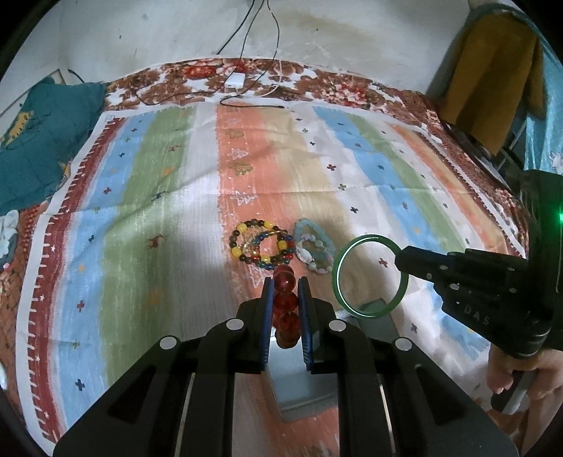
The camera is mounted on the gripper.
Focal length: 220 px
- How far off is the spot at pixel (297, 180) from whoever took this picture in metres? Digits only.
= 0.39
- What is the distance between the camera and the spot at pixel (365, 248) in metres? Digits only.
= 0.33
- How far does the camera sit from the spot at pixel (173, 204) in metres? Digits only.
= 0.30
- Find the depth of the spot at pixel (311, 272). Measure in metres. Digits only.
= 0.29
